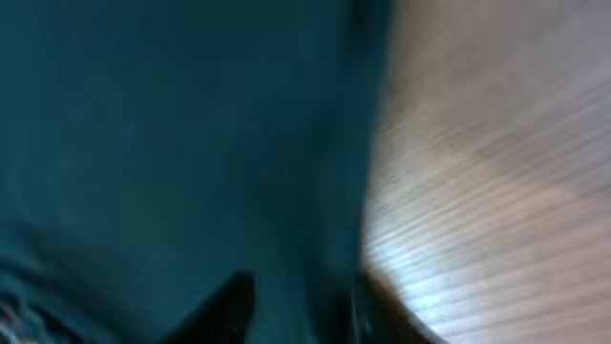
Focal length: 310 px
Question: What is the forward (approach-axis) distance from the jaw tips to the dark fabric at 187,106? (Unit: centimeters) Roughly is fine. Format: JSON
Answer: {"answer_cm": 10}

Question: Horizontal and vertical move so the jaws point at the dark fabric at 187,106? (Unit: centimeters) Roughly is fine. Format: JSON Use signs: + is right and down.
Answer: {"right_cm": -6, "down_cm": -3}

